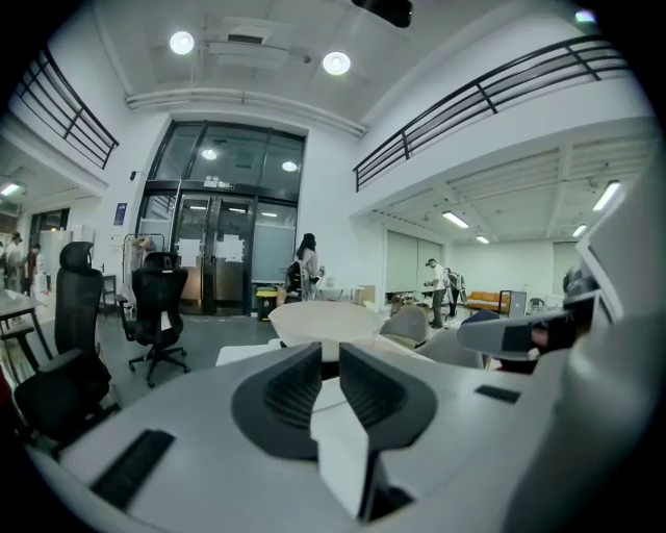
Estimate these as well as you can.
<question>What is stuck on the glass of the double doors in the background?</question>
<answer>White sheets of paper.</answer>
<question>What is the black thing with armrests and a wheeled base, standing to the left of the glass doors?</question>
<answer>It is an office chair.</answer>
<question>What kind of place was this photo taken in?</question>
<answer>It was taken indoors, in a large white room with a high ceiling, like an office or workshop.</answer>
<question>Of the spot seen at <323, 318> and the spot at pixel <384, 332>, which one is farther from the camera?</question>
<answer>spot at pixel <384, 332></answer>
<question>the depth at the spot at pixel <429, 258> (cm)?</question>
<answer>488</answer>
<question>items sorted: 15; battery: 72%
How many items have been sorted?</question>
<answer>15 items.</answer>
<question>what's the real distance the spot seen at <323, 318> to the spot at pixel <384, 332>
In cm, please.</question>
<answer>99</answer>
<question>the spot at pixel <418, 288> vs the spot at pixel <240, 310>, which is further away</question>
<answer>spot at pixel <418, 288></answer>
